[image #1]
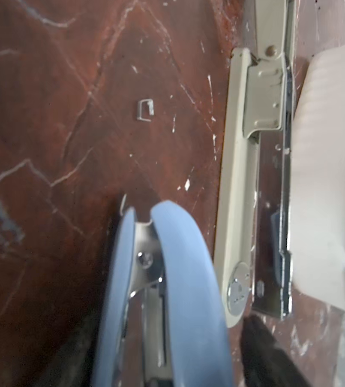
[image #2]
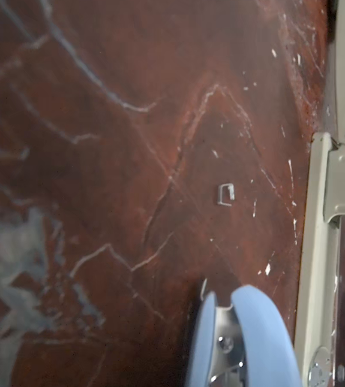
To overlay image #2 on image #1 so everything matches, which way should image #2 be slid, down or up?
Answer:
up
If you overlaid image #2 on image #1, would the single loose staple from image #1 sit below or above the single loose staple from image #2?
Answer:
above
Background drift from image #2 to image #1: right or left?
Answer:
left
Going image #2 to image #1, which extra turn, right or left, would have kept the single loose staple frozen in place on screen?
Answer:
left
